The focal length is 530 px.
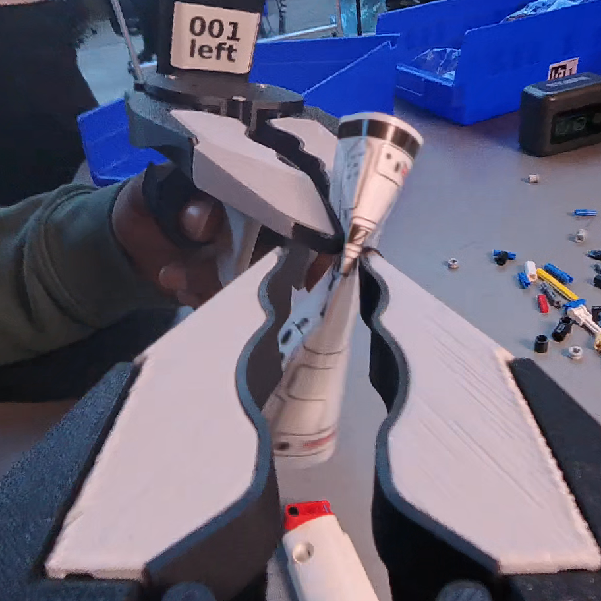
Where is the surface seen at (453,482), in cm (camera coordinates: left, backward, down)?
(-2.1, -7.2, 2.5)

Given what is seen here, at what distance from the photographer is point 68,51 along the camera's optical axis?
35.60 inches

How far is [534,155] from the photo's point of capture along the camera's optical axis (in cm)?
50.8

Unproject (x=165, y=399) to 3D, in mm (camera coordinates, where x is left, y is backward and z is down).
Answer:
(22, -88, 16)

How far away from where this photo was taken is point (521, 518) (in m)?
0.07

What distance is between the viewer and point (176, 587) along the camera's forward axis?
0.199ft

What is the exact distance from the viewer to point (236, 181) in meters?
0.17

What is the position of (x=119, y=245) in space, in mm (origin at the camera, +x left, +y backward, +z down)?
(96, -292, -30)

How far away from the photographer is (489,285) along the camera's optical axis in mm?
355

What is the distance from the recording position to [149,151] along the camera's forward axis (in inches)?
21.68

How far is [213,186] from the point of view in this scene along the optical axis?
176 mm

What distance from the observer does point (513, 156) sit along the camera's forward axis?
20.29 inches
